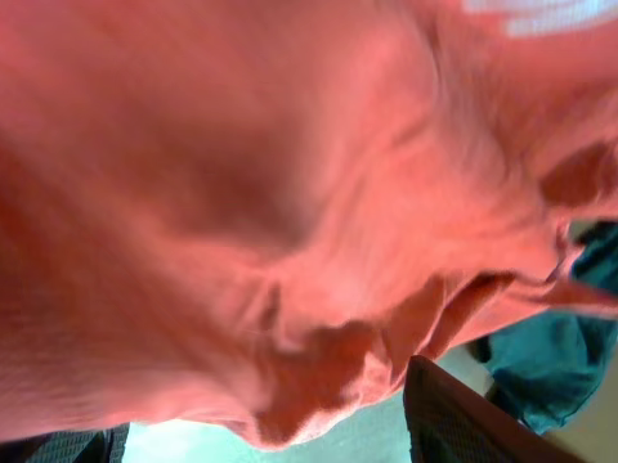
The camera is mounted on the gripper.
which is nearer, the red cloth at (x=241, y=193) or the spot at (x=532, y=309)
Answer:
red cloth at (x=241, y=193)
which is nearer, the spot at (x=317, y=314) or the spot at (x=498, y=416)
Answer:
spot at (x=498, y=416)
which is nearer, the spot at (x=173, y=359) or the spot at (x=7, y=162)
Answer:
spot at (x=7, y=162)
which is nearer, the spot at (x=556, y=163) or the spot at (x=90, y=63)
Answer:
spot at (x=90, y=63)
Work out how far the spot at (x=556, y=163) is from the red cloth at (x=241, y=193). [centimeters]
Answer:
17.8
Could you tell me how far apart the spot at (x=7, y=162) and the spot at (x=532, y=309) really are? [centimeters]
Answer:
25.3
